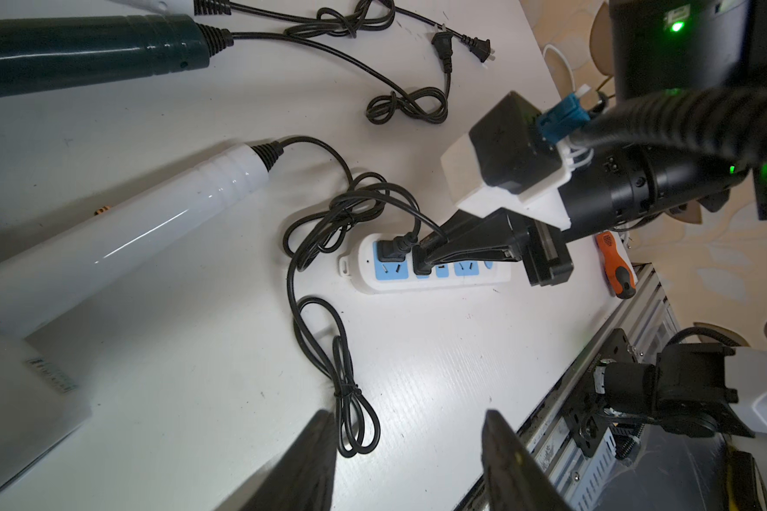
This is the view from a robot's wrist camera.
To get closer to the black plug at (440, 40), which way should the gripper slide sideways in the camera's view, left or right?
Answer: Right.
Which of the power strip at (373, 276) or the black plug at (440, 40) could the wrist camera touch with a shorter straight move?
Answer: The power strip.
